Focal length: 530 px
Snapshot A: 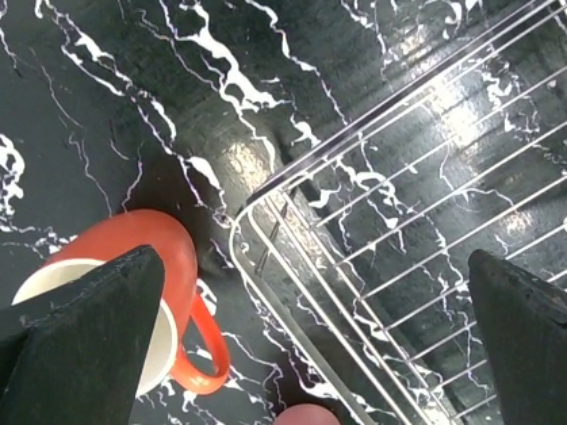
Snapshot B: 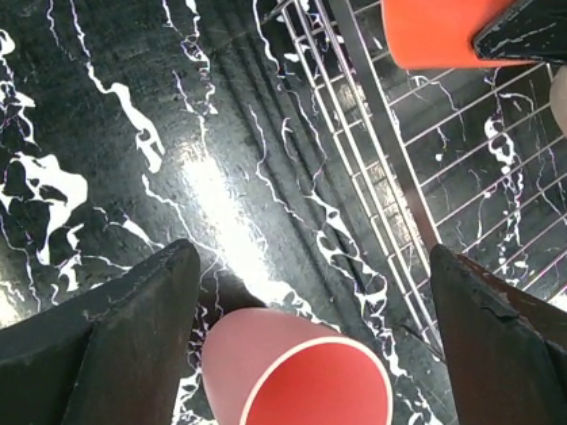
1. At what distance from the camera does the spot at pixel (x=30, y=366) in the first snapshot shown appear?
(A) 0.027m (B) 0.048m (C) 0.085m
(C)
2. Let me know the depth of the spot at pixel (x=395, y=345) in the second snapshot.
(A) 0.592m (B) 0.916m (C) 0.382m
(C)
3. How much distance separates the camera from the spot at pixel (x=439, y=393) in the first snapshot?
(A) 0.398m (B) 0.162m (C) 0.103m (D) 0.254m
(A)
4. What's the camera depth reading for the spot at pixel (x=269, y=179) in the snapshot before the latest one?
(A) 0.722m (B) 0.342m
(B)
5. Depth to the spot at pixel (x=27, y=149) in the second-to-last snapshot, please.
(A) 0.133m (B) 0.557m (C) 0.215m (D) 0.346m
(D)
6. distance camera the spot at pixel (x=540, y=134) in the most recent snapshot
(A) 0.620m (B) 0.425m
(B)
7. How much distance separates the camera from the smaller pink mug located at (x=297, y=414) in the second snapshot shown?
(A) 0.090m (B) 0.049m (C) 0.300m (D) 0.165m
(C)
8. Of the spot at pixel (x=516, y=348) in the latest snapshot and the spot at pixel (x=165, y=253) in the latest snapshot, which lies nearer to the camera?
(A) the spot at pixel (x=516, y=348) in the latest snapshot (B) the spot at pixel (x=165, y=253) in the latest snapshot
(A)
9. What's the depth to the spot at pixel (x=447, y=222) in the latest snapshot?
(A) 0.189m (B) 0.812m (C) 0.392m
(C)
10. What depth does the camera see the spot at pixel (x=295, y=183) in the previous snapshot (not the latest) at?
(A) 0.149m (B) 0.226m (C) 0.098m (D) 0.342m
(D)
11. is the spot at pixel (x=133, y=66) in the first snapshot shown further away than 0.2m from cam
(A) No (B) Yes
(B)
